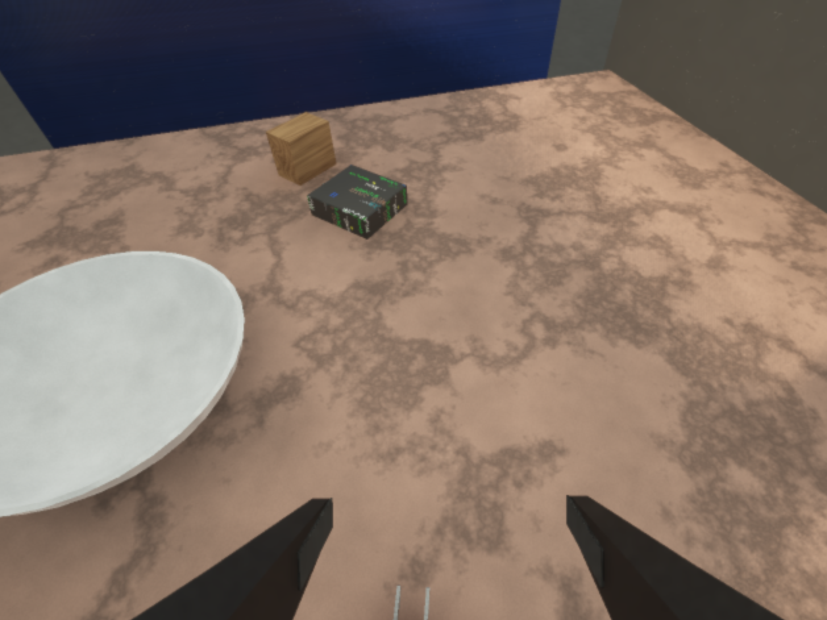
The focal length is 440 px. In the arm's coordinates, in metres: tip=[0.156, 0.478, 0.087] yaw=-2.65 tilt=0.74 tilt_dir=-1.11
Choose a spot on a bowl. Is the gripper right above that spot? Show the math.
Bowl: pixel (63, 386)
Spot straight below the gripper: (445, 565)
Error right in the image: about -0.226 m
Error up in the image: about 0.094 m
Image right, in the arm's axes = (cos(yaw), sin(yaw)) = (cos(-2.65), sin(-2.65)) = (-0.882, -0.472)
Image up, in the arm's axes = (-sin(yaw), cos(yaw)) = (0.472, -0.882)
Move = error right * image right + error up * image up = -0.226 * (-0.882, -0.472) + 0.094 * (0.472, -0.882) = (0.244, 0.024) m
Goal = tip + move = (0.156, 0.478) + (0.244, 0.024) = (0.400, 0.502) m
Distance to move = sqrt(0.244^2 + 0.024^2) = 0.245 m
Lined up (within 0.02 m)? 0.245 >= 0.02, so no
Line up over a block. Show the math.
Block: pixel (302, 148)
Spot straight below the gripper: (445, 565)
Error right in the image: about -0.125 m
Error up in the image: about 0.320 m
Image right, in the arm's axes = (cos(yaw), sin(yaw)) = (cos(-2.65), sin(-2.65)) = (-0.882, -0.472)
Image up, in the arm's axes = (-sin(yaw), cos(yaw)) = (0.472, -0.882)
Move = error right * image right + error up * image up = -0.125 * (-0.882, -0.472) + 0.320 * (0.472, -0.882) = (0.261, -0.223) m
Goal = tip + move = (0.156, 0.478) + (0.261, -0.223) = (0.417, 0.255) m
Distance to move = sqrt(0.261^2 + (-0.223)^2) = 0.343 m
Lined up to begin with (within 0.02 m)? 0.343 >= 0.02, so no
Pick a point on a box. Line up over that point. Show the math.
Box: pixel (358, 200)
Spot straight below the gripper: (445, 565)
Error right in the image: about -0.069 m
Error up in the image: about 0.258 m
Image right, in the arm's axes = (cos(yaw), sin(yaw)) = (cos(-2.65), sin(-2.65)) = (-0.882, -0.472)
Image up, in the arm's axes = (-sin(yaw), cos(yaw)) = (0.472, -0.882)
Move = error right * image right + error up * image up = -0.069 * (-0.882, -0.472) + 0.258 * (0.472, -0.882) = (0.183, -0.195) m
Goal = tip + move = (0.156, 0.478) + (0.183, -0.195) = (0.339, 0.283) m
Distance to move = sqrt(0.183^2 + (-0.195)^2) = 0.267 m
Lined up to begin with (within 0.02 m)? 0.267 >= 0.02, so no
